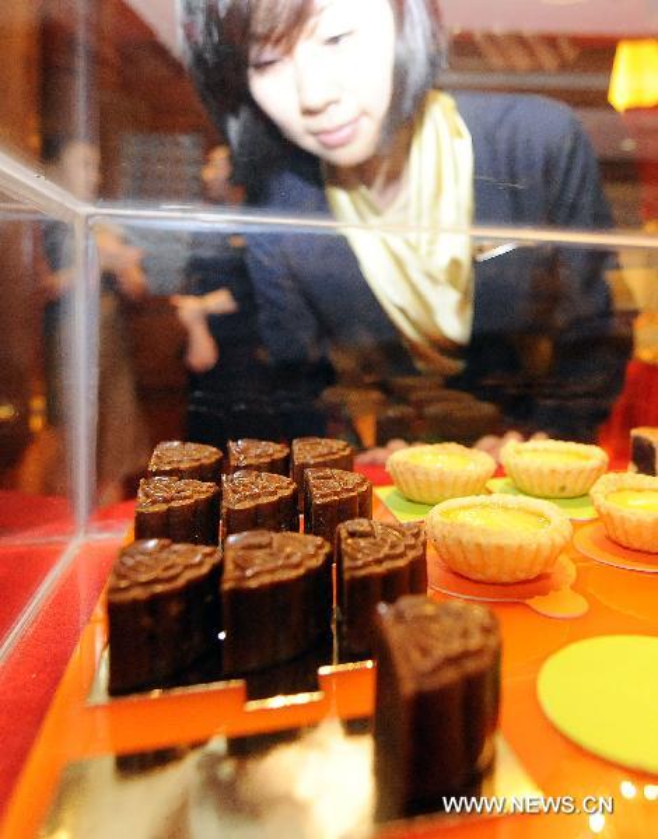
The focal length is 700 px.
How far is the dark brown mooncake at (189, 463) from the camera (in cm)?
40.7
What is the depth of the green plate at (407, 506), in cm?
45.4
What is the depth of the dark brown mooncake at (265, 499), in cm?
33.9
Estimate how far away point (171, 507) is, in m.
0.34
